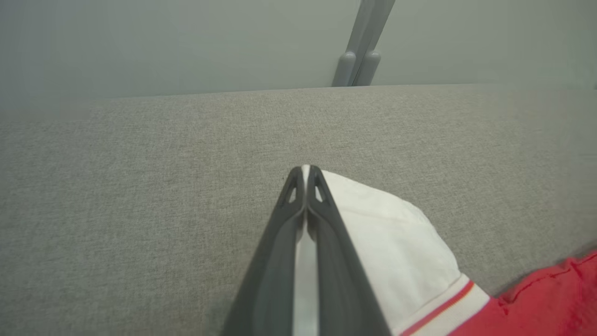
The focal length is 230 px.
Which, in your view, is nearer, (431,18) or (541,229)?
(541,229)

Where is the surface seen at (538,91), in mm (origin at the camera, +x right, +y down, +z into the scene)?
(356, -101, 317)

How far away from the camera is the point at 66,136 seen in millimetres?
181

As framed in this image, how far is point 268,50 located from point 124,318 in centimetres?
48.2

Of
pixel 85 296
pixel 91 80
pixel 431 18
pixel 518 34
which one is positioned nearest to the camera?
pixel 85 296

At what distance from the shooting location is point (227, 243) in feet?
0.476

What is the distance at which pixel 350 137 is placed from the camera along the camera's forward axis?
21.3 cm

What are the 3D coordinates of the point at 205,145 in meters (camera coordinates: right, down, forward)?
(-0.076, -0.012, 0.188)

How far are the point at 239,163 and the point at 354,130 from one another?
112 millimetres

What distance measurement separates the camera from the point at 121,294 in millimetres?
124

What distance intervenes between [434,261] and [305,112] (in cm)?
16.3

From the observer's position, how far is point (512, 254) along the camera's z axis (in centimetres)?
16.3

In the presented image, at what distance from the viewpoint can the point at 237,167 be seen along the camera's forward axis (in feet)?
0.585

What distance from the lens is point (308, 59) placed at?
20.42 inches

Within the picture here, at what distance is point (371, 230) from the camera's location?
0.145 meters

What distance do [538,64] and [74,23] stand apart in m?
1.171

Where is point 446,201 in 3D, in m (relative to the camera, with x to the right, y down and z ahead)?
(0.120, 0.033, 0.182)

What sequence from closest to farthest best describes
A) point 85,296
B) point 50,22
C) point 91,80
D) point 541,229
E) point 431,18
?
1. point 85,296
2. point 541,229
3. point 50,22
4. point 91,80
5. point 431,18

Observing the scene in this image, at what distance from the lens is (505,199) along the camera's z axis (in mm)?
191

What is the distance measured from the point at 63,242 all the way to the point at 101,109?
12.8 centimetres

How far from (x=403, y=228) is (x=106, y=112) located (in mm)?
267

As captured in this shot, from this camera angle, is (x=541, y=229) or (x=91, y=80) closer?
(x=541, y=229)

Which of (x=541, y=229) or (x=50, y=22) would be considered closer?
(x=541, y=229)
